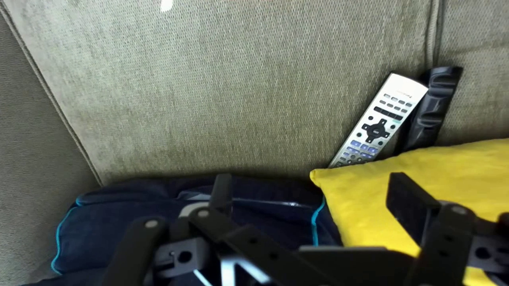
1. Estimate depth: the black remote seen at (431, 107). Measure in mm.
358 millimetres.
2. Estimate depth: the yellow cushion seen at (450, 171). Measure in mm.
341 millimetres.
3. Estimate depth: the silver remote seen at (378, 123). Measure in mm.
374 millimetres.
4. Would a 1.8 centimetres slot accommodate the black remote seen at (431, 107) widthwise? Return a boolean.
False
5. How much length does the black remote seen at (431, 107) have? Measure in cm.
10.6 centimetres.
